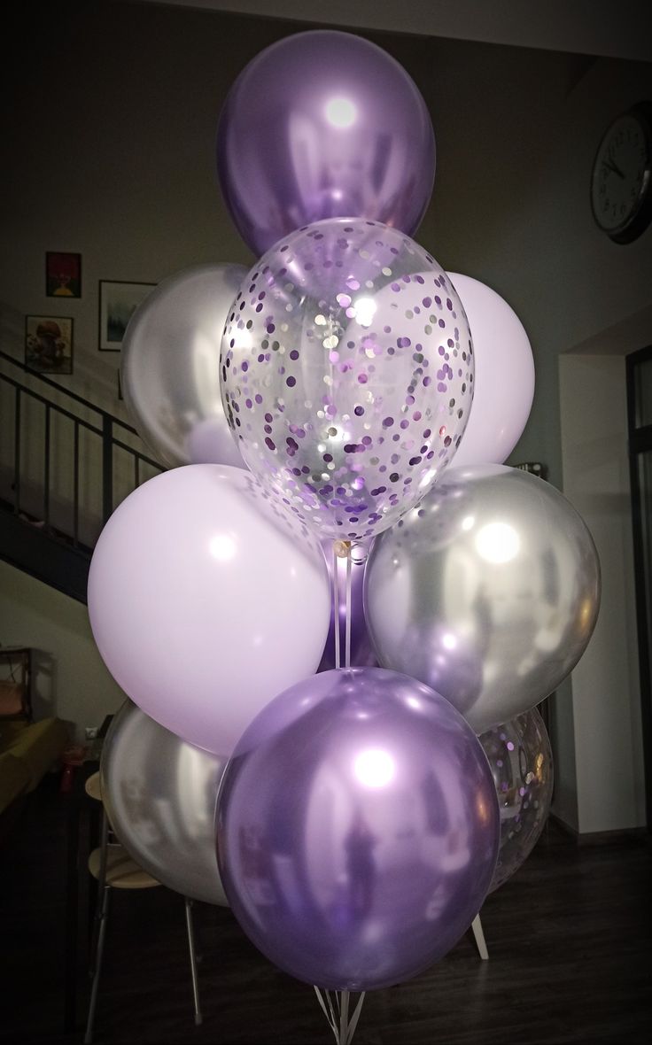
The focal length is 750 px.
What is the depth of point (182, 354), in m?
1.031
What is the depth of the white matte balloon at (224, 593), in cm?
83.3
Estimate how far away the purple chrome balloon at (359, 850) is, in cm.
72.1
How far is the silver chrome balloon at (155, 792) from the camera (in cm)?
100.7
